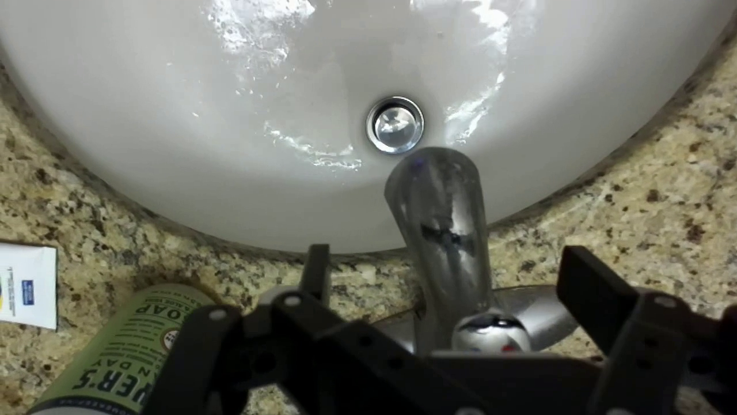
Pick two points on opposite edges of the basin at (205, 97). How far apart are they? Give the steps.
True size ≈ 33.6 cm
Edge pixels: (47, 126), (641, 126)
Size in the image = 641 - 47 = 594 px
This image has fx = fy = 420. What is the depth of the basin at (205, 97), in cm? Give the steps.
Depth = focal length · true size / size in the image = 420 · 33.6 / 594 = 23.8 cm
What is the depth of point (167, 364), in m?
0.09
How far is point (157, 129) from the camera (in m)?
0.25
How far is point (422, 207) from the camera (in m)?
0.18
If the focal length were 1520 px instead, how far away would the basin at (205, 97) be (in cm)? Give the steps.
Depth = focal length · true size / size in the image = 1520 · 33.6 / 594 = 86.0 cm
